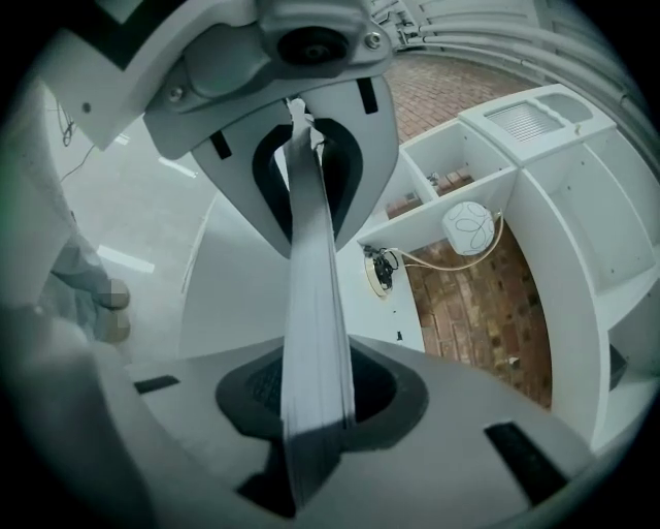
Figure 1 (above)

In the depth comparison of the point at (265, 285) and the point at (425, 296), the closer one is the point at (265, 285).
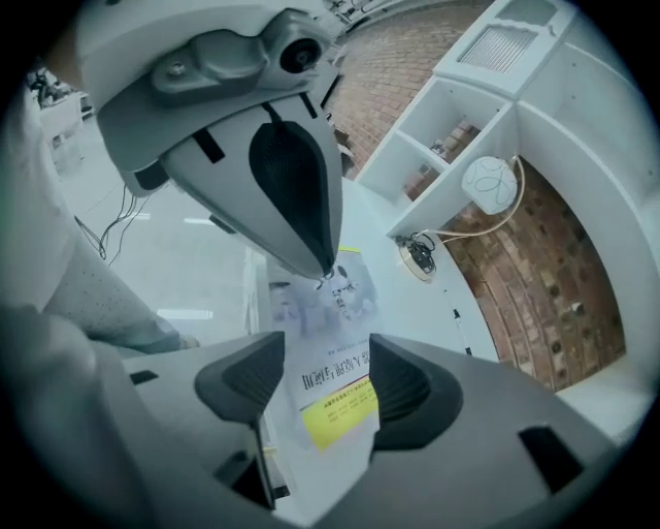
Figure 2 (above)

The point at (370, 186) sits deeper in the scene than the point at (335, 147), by fifty centimetres.
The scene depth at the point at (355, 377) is seventeen centimetres.
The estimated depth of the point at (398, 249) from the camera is forty-five centimetres.
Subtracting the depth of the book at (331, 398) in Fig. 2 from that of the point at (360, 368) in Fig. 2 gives four centimetres.
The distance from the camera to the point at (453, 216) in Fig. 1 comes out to thirty centimetres.
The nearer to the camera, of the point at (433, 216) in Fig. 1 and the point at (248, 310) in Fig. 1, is the point at (248, 310) in Fig. 1.
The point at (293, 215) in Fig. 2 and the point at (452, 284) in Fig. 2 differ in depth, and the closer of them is the point at (293, 215) in Fig. 2.
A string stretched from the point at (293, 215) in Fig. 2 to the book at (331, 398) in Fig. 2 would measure nineteen centimetres.
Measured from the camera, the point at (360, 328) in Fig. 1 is thirty-two centimetres away.
